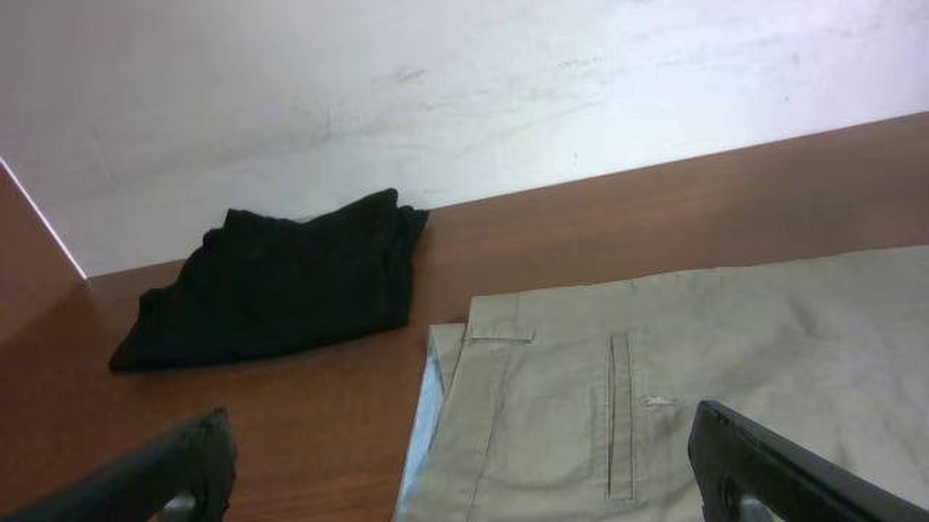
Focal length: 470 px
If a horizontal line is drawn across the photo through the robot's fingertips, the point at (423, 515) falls below it.
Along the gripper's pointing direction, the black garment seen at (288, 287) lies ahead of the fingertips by 0.352 meters.
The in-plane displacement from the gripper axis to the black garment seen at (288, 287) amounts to 0.183 meters to the left and 0.163 meters down.
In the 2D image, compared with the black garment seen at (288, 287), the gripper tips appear lower.
